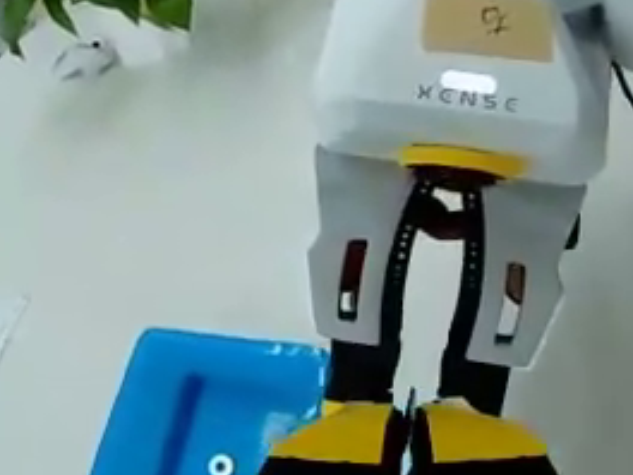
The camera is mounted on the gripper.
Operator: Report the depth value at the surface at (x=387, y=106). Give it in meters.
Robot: Estimated at 0.092m.
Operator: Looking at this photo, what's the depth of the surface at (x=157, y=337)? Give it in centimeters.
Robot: Around 29.3cm.
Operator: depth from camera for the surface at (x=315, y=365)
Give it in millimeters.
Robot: 267mm from the camera.
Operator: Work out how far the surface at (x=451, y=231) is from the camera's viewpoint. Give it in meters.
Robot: I'd say 0.172m.
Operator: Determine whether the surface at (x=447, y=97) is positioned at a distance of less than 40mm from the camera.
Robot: no
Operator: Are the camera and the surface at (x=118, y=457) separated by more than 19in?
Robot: no
